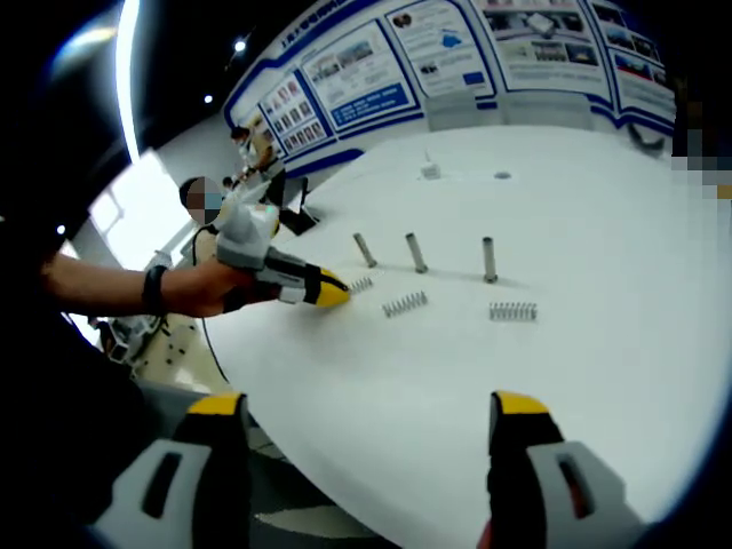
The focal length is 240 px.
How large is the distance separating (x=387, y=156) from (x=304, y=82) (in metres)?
2.388

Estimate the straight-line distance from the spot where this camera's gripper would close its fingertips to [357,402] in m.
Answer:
0.110

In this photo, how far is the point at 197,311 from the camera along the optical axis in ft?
0.789

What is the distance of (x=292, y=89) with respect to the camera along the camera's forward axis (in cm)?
218.7

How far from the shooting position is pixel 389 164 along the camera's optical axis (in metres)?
0.745

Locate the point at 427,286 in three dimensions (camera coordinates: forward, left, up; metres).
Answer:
(0.292, -0.071, -0.004)

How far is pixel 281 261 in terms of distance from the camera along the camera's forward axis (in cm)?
30.5

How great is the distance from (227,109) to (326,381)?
5010 mm

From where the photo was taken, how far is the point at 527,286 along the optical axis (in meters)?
0.229

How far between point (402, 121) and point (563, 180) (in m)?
2.184

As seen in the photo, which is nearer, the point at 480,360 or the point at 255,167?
the point at 480,360

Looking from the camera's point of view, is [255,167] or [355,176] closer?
[355,176]

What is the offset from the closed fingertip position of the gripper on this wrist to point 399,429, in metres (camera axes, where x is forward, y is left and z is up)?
(0.057, -0.022, -0.067)

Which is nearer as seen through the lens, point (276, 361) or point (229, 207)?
point (229, 207)

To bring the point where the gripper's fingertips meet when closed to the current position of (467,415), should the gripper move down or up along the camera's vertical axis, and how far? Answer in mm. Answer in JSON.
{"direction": "down", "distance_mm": 50}

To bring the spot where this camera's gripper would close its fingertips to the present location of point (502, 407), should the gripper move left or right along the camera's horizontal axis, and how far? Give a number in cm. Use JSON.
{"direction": "right", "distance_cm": 5.4}

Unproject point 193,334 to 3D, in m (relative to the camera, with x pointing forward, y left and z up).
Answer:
(2.106, 1.955, -0.569)

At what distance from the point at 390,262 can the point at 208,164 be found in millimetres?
4724

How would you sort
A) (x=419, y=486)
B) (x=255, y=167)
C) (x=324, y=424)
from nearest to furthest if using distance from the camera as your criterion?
(x=419, y=486), (x=324, y=424), (x=255, y=167)

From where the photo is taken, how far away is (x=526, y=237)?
0.279m

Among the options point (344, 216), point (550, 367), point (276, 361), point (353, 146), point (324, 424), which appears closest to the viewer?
point (550, 367)

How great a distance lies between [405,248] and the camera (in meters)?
0.366

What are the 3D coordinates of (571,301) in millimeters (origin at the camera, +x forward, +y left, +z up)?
(189, -215, -19)

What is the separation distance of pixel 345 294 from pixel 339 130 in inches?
111.97

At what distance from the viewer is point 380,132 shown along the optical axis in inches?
87.61

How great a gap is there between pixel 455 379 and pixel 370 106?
264.8cm

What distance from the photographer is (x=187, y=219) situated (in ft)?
10.527
